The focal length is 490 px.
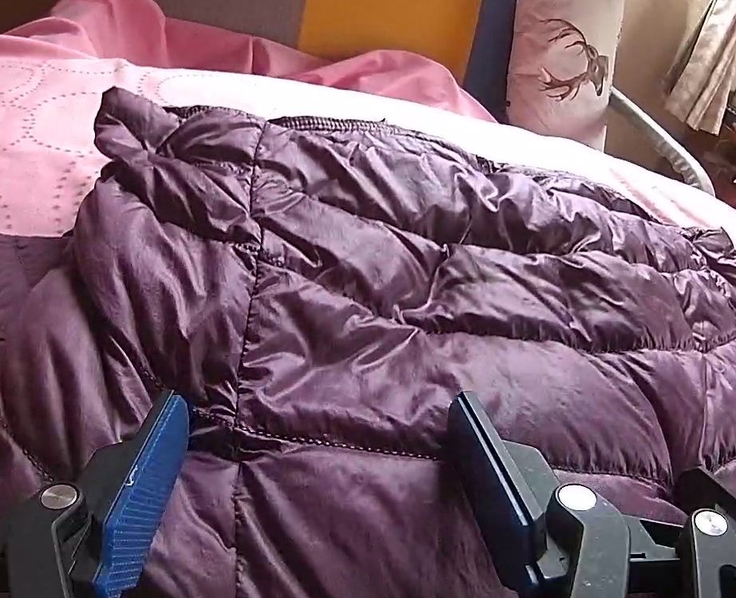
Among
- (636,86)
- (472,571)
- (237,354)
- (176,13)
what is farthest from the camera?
(636,86)

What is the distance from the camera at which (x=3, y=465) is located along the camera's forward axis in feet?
0.326

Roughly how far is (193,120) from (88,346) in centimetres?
12.7

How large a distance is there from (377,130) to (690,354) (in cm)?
19.5

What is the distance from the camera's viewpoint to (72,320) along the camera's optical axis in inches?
5.03

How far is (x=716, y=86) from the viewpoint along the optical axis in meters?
1.223

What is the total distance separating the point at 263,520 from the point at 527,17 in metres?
1.061

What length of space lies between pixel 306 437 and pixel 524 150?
40.5cm

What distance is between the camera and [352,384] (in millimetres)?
140

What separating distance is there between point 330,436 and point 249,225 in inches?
3.29

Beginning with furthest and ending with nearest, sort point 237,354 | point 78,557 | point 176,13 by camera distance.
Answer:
point 176,13, point 237,354, point 78,557

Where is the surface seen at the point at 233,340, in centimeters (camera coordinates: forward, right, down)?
(13.8, -3.8, 1.2)

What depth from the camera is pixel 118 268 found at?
14.1cm

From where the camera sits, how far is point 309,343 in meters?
0.147

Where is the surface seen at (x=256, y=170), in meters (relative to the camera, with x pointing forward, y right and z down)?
(0.197, -0.046, -0.053)

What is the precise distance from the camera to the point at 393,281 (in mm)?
177

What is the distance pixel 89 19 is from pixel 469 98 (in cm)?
69.5

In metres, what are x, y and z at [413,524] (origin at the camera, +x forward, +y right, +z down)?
(0.112, 0.012, 0.055)

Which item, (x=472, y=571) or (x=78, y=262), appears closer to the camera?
(x=472, y=571)

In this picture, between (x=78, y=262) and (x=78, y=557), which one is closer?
(x=78, y=557)

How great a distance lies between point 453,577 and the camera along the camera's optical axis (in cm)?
10.7

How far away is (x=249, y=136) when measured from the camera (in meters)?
0.209

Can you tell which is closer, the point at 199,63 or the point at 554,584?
the point at 554,584
